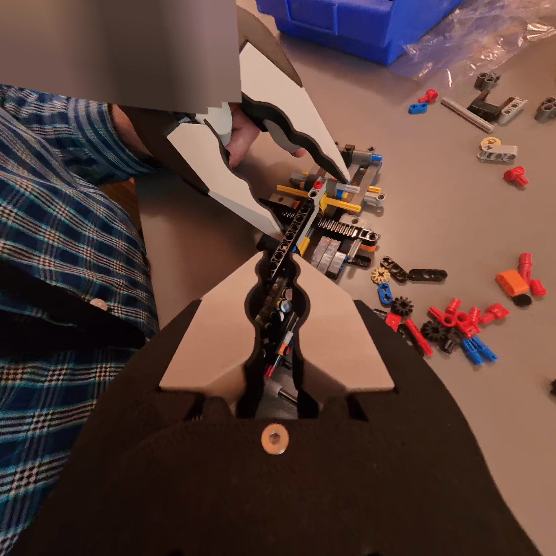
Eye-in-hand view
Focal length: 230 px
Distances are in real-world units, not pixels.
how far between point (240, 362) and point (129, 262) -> 18.0 centimetres
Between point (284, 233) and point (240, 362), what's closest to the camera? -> Point (240, 362)
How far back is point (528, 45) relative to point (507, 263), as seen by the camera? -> 6.0 centimetres
